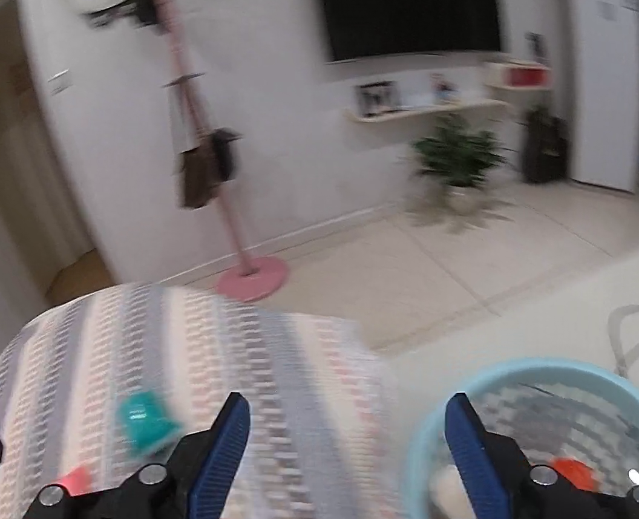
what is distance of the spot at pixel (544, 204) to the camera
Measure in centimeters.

The spot at pixel (544, 204) sits about 188.7 cm away.

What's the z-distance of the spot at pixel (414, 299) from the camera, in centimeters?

Roughly 143.2 cm.

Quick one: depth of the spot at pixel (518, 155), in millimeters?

Roughly 2104 mm from the viewpoint.

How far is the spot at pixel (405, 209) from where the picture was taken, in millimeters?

The camera is 2081 mm from the spot at pixel (405, 209).

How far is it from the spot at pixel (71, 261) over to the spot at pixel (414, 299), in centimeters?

It comes to 305.8 cm.

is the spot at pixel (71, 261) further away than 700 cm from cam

no

